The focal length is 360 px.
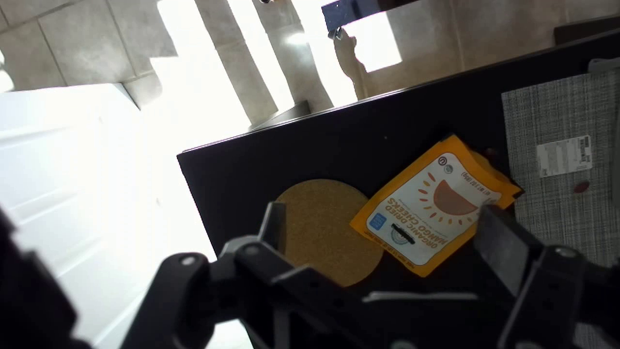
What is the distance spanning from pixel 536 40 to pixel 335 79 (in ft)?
2.014

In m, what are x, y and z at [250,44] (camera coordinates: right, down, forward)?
(-0.208, -0.452, 1.220)

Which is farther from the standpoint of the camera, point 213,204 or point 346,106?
point 213,204

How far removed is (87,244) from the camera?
36.57 inches

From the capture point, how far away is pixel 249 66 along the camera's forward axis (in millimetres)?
1245

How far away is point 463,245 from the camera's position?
1.670 feet

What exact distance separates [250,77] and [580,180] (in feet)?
3.413

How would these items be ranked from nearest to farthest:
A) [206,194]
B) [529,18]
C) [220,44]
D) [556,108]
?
[556,108], [206,194], [529,18], [220,44]

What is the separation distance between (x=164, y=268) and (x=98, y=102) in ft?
4.214

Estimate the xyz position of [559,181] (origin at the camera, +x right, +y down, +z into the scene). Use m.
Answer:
(0.320, 0.007, 0.458)

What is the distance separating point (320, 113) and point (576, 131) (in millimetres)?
318

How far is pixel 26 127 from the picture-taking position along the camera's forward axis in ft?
2.925

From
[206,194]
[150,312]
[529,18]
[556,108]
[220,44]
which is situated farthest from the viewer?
[220,44]

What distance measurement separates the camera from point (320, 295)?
8.7 cm

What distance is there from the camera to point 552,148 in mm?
447

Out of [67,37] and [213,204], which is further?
[67,37]

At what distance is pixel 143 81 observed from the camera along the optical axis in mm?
1328

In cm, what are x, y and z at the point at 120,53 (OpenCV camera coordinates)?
(-70.1, -45.1, 131.0)

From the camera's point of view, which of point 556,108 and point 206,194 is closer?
point 556,108

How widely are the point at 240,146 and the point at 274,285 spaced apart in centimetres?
44.5

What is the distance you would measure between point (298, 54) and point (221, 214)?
2.632 ft

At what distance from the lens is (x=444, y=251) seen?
1.661ft

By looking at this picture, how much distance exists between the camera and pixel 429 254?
1.676 ft
